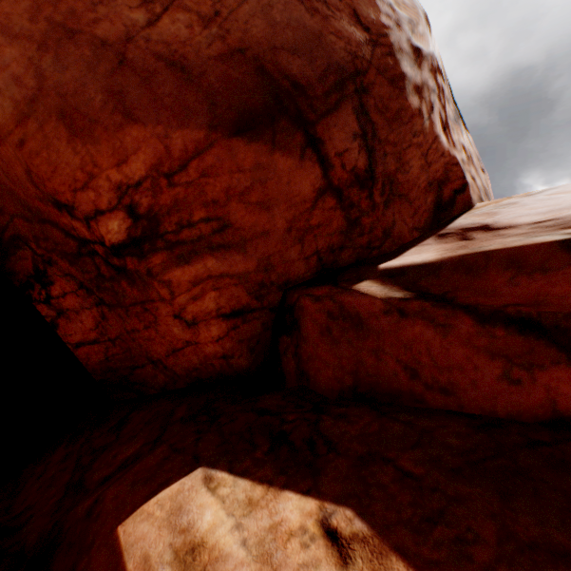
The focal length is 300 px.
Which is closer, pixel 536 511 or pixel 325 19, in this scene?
pixel 536 511

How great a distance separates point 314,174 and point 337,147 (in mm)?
605

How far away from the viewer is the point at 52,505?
4.28 m

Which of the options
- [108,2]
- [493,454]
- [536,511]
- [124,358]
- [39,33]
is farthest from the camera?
[124,358]

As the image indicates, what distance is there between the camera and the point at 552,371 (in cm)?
328

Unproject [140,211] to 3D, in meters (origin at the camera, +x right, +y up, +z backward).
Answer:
(-2.22, 1.13, -4.65)

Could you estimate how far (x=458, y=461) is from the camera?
2.95 m

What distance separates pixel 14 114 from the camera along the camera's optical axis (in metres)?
4.24

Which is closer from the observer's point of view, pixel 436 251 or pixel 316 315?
pixel 316 315

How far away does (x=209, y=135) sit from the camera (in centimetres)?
458

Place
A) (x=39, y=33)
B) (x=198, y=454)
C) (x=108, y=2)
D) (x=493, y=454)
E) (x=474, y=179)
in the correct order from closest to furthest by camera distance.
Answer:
(x=493, y=454), (x=198, y=454), (x=39, y=33), (x=108, y=2), (x=474, y=179)

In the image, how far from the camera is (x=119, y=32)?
14.7ft

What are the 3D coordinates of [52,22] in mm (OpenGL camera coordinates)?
(-3267, 3688, -4316)

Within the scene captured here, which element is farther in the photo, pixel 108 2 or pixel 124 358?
pixel 124 358

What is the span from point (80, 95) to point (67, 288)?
133 inches

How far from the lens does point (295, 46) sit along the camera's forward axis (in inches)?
188

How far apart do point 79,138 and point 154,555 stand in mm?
5160

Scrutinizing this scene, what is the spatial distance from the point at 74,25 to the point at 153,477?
626 centimetres

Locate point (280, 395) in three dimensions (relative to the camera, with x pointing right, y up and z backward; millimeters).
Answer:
(-76, -1733, -4739)

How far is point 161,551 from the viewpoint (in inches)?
111

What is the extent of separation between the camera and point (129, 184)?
14.8ft

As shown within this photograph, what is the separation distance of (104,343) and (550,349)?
23.7 feet

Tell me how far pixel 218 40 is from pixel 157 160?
6.73ft
